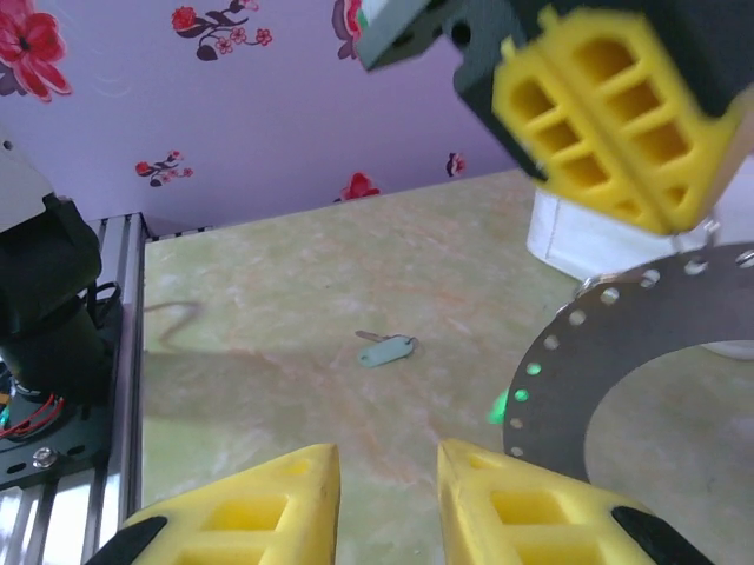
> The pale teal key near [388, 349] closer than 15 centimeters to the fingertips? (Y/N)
N
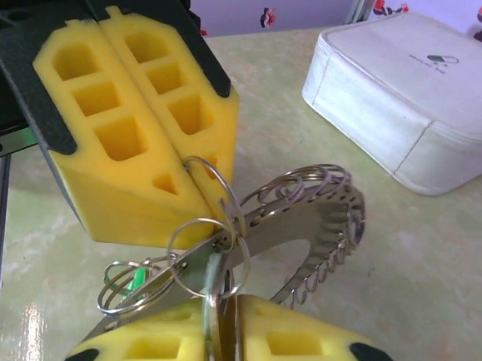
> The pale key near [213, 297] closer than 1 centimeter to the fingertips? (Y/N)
N
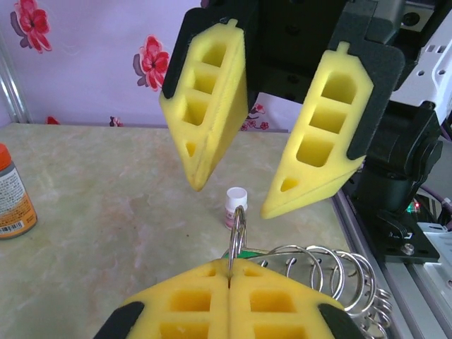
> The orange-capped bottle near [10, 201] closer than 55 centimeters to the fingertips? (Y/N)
Y
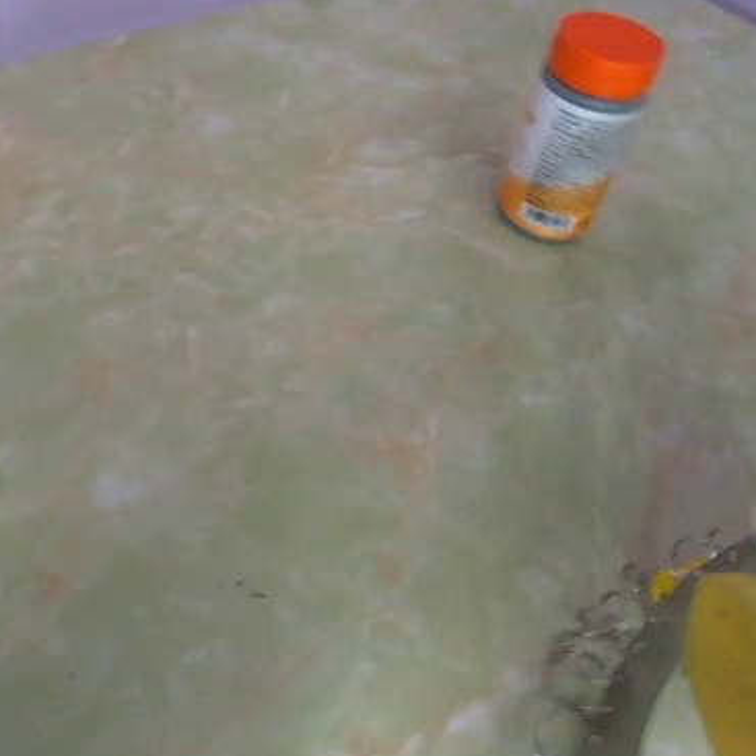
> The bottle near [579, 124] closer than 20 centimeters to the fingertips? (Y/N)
N
